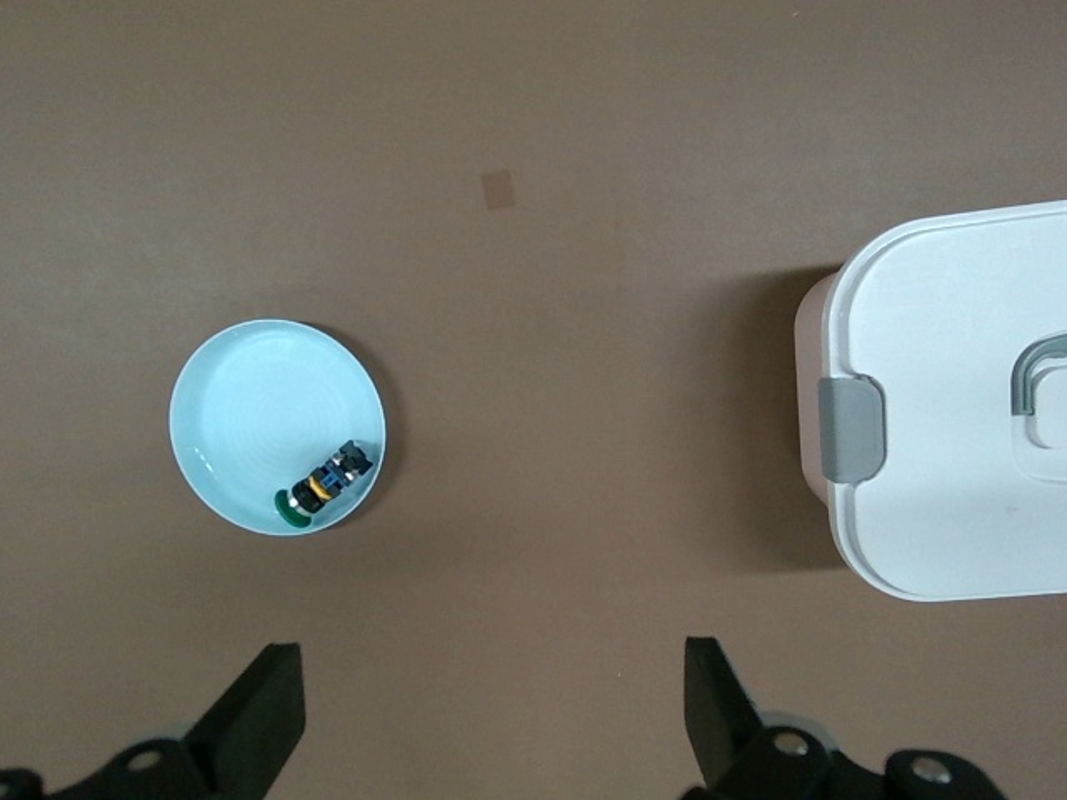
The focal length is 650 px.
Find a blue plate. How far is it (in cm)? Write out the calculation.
Pixel: (219, 467)
Edge pixels: (169, 428), (385, 428)
Apparent size = 385 - 169 = 216 px
Actual size ~ 18.6 cm
Depth = focal length * actual size / apparent size = 650 * 18.6 / 216 = 56.0 cm
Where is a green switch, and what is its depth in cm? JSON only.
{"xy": [325, 484], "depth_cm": 52.5}
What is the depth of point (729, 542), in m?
0.56
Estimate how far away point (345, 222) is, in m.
0.53
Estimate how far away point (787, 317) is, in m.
0.53
